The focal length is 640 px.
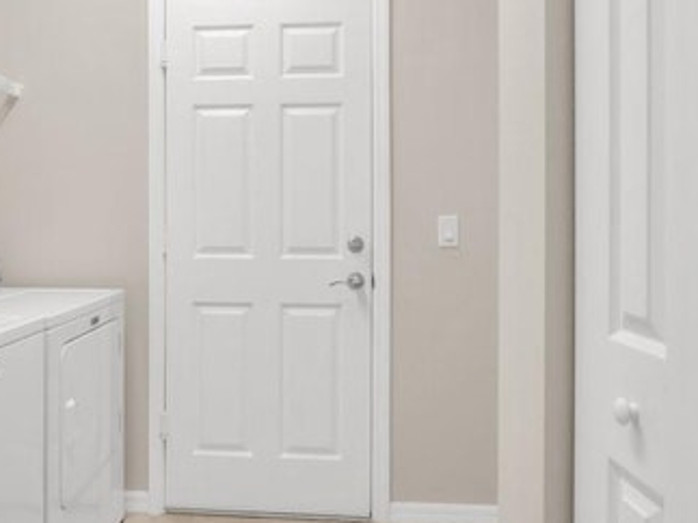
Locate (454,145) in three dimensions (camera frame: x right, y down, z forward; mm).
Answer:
(386, -451, 2554)

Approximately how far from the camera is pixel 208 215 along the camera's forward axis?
2476mm

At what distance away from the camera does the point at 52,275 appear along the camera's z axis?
96.2 inches

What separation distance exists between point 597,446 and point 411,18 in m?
1.86

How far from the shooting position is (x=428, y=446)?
2618mm

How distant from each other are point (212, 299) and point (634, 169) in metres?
1.80

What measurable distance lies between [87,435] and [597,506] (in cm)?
152

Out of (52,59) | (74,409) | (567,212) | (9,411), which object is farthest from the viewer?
(52,59)

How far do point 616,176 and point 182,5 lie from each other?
195 centimetres

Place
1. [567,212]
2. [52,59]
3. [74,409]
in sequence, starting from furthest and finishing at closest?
[52,59] → [74,409] → [567,212]

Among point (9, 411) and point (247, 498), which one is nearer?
point (9, 411)

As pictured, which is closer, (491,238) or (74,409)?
(74,409)

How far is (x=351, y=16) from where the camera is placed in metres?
2.49

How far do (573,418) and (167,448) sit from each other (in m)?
1.78

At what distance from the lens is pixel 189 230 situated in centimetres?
248

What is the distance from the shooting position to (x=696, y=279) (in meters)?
0.84

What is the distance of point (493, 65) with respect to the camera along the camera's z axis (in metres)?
2.53

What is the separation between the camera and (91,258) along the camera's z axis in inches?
97.1

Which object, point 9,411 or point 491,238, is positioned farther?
point 491,238

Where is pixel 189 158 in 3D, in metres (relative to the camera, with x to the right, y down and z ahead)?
(-0.64, -0.41, 2.45)

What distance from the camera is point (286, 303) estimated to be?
2.52 m

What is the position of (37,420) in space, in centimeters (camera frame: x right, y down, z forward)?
(-81, 42, 158)

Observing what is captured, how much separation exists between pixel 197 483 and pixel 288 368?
583 millimetres
